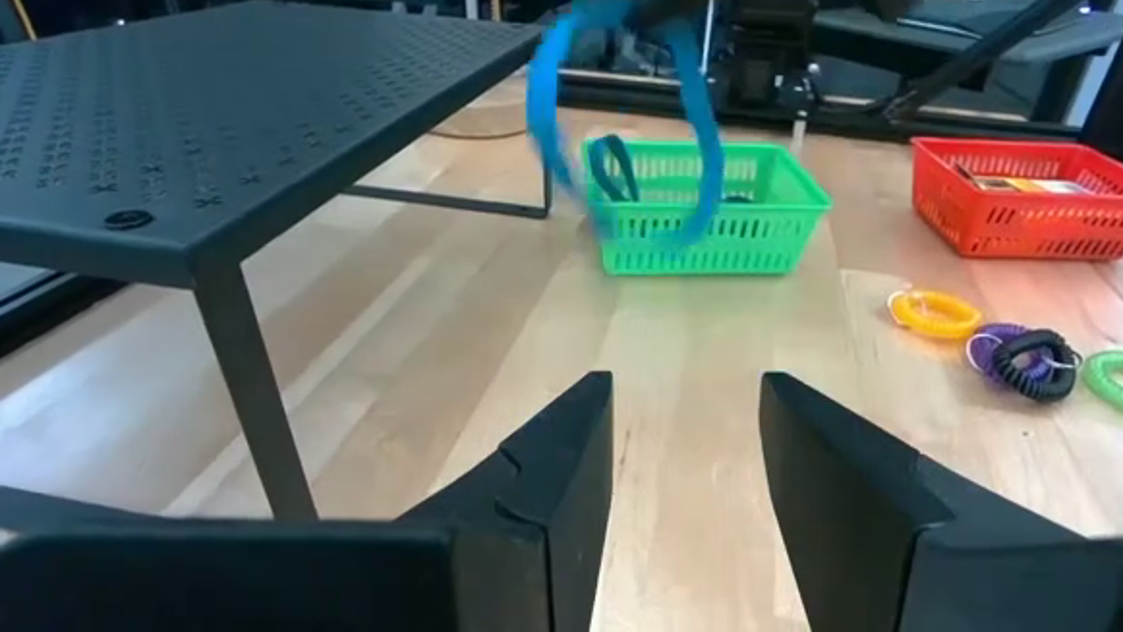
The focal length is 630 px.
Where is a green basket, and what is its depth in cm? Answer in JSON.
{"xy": [754, 244], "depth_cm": 47.6}
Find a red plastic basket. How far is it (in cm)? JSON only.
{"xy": [998, 225], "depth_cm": 52.4}
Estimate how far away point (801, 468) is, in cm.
8.6
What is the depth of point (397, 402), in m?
0.354
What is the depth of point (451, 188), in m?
0.620
